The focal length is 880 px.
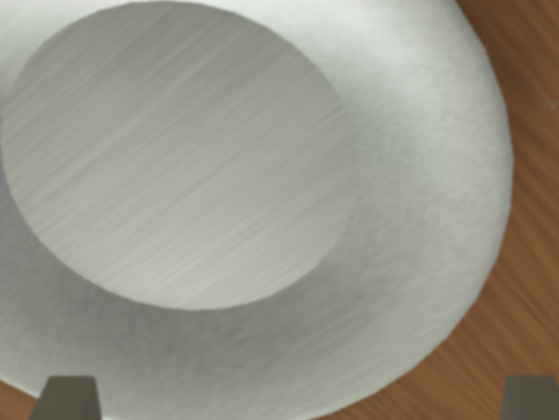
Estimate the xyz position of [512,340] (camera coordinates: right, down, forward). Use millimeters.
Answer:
(67, 37, 250)

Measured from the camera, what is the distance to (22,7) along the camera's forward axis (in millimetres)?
192

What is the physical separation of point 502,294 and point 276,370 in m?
0.066

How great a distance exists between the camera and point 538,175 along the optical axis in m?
0.219

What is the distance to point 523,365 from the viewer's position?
25.5 centimetres

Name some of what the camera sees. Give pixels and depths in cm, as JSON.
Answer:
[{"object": "plate", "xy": [172, 142], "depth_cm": 21.5}]

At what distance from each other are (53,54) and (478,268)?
11.4 cm

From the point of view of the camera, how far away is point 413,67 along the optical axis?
0.626 feet

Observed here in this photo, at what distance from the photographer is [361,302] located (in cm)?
23.1

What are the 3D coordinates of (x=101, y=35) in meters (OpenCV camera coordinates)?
(-0.041, -0.040, 0.200)

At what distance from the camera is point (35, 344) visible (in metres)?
0.242

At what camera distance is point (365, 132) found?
20.9 cm

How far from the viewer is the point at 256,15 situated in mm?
195
